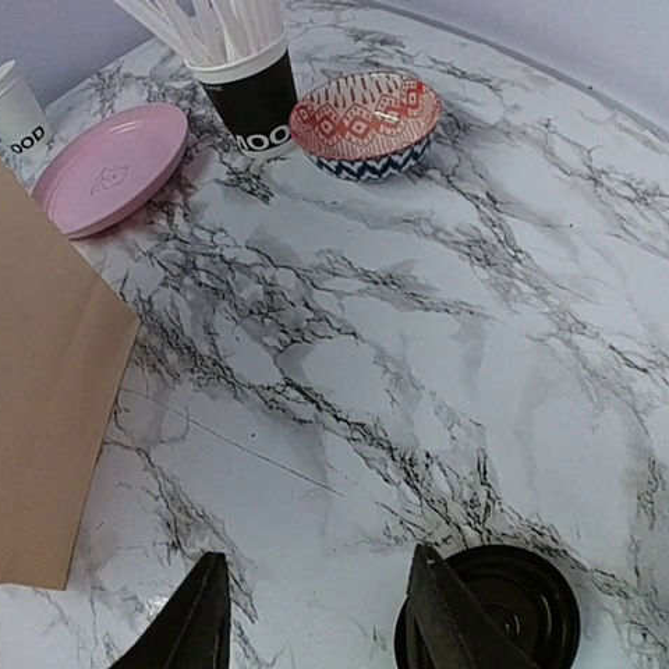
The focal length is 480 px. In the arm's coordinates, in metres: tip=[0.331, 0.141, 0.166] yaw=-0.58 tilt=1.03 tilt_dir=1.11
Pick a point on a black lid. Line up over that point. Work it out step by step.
Black lid: pixel (527, 598)
Where the gripper would land: (378, 588)
Offset right in the picture ≈ 0.074 m
Offset up in the picture ≈ -0.015 m
Picture right, in the arm's axes = (cos(yaw), sin(yaw)) = (cos(-0.58), sin(-0.58)) = (0.836, -0.548)
Picture up, in the arm's axes = (-sin(yaw), cos(yaw)) = (0.548, 0.836)
Move = offset right · picture right + offset up · picture up = 0.074 · (0.836, -0.548) + (-0.015) · (0.548, 0.836) = (0.054, -0.053) m
Target = tip + move = (0.331, 0.141) + (0.054, -0.053) = (0.385, 0.088) m
Distance to move = √(0.054² + (-0.053)²) = 0.076 m
Lined up before the move (within 0.02 m)? 0.076 ≥ 0.02, so no
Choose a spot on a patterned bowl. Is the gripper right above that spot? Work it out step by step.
Patterned bowl: pixel (363, 126)
Where the gripper would land: (378, 588)
Offset right in the picture ≈ 0.018 m (as if seen from straight overhead; perspective puts the point's pixel left of the landing spot)
Offset up in the picture ≈ 0.350 m
Picture right, in the arm's axes = (cos(yaw), sin(yaw)) = (cos(-0.58), sin(-0.58)) = (0.836, -0.548)
Picture up, in the arm's axes = (-sin(yaw), cos(yaw)) = (0.548, 0.836)
Move = offset right · picture right + offset up · picture up = 0.018 · (0.836, -0.548) + 0.350 · (0.548, 0.836) = (0.207, 0.283) m
Target = tip + move = (0.331, 0.141) + (0.207, 0.283) = (0.538, 0.424) m
Distance to move = √(0.207² + 0.283²) = 0.351 m
Lined up (within 0.02 m)? 0.351 ≥ 0.02, so no
